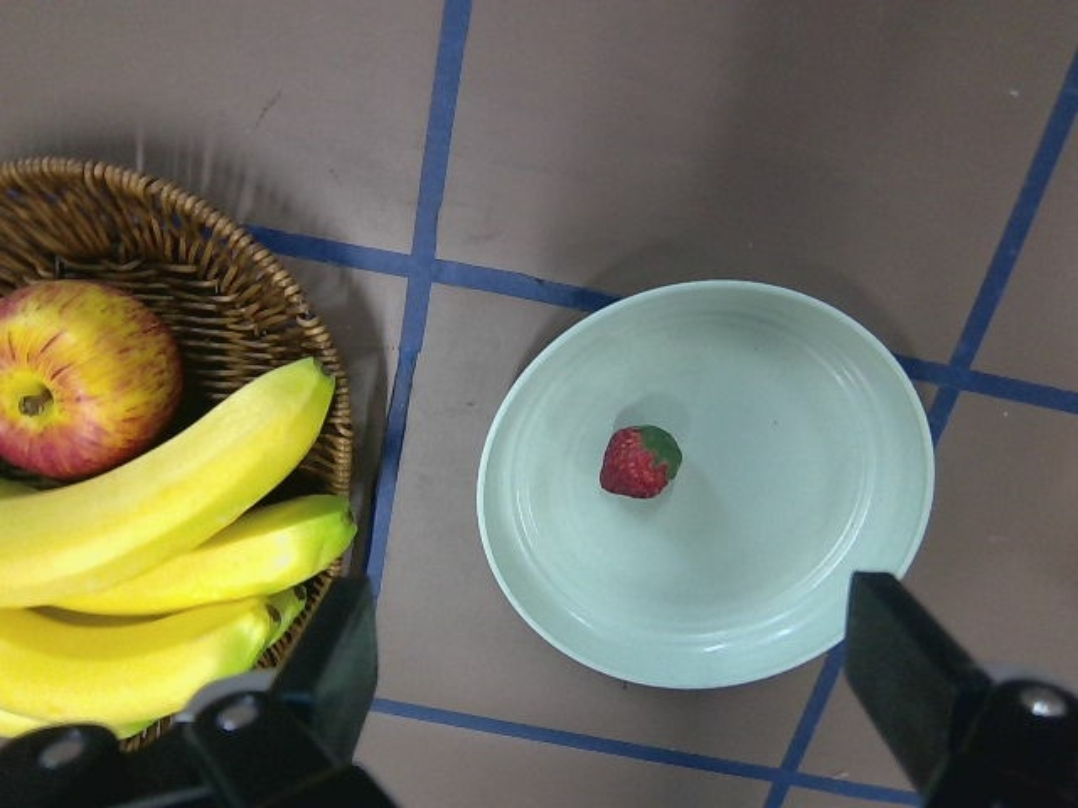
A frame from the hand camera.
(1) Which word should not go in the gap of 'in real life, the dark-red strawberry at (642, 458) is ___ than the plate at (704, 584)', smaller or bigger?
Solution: bigger
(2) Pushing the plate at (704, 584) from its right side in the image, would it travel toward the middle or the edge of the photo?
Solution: the middle
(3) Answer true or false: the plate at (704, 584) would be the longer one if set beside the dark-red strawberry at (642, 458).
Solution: true
